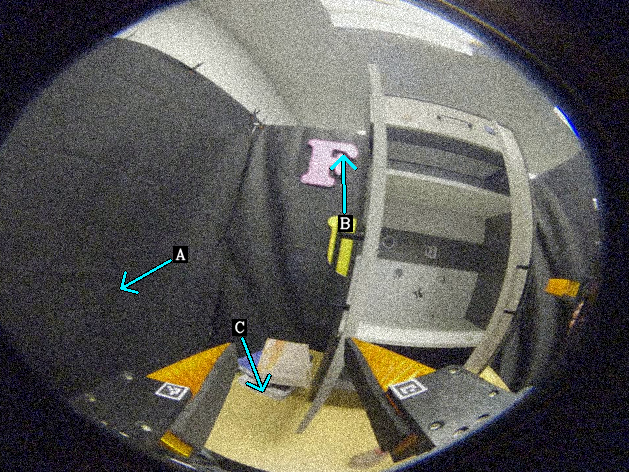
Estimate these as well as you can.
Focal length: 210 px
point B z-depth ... 114 centimetres
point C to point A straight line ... 63 centimetres
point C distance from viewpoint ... 50 centimetres
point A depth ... 47 centimetres
